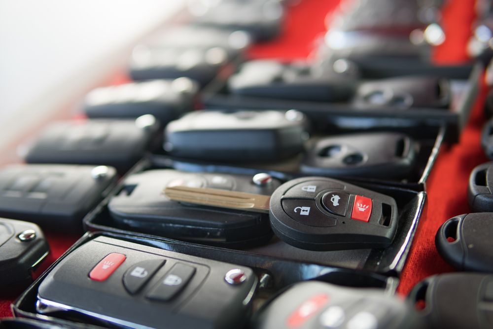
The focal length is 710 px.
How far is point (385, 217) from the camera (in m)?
0.292
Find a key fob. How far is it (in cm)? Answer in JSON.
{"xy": [188, 216], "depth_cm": 30.3}
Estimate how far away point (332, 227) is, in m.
0.279
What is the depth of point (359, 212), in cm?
28.5
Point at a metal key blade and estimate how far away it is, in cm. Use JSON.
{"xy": [219, 198], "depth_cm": 30.6}
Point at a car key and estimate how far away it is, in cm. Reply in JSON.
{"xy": [311, 212], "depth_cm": 28.5}
